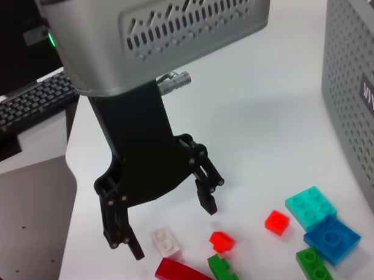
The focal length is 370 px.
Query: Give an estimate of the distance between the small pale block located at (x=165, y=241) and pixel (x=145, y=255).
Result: The distance is about 2.1 centimetres.
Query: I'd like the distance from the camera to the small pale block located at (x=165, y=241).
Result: It's 33.7 centimetres away.
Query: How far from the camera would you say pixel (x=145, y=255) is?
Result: That's 33.2 centimetres.
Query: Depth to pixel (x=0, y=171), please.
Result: Somewhere near 74.0 centimetres.
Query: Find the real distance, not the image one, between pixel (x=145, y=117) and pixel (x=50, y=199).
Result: Close to 64.8 centimetres.
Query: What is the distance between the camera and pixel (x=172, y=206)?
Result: Roughly 36.3 centimetres from the viewpoint.
